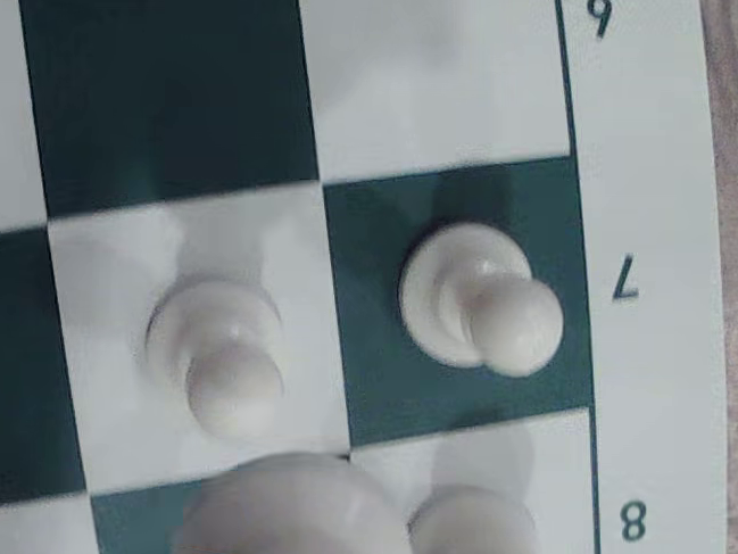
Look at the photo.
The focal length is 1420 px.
1. Find the distance between pixel [378, 190] and the camera.
~7.6 in
2. From where this photo was taken, how far away is pixel [578, 510]?
~8.2 in
3. Tell me how far into the scene pixel [342, 550] sits, measured from the camera.
~4.9 in
4. How far away does pixel [196, 289] sit from the point where this was shot?
~7.4 in
